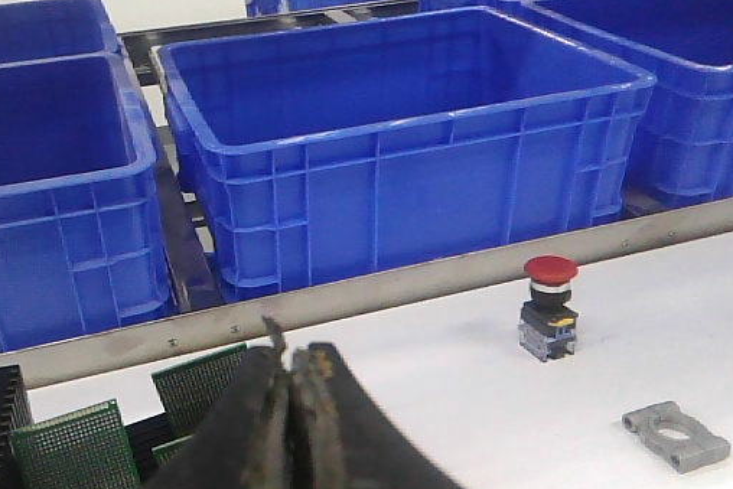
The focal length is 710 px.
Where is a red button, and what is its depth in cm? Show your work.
Pixel: (553, 270)
Endpoints: (524, 270), (577, 270)
Span in the image = 577 - 524 = 53 px
Physical span ≈ 3.9 cm
Depth = focal length * physical span / span in the image = 710 * 3.9 / 53 = 52.2 cm
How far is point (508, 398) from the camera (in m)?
0.527
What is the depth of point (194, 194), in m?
0.809
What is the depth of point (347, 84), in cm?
89.5
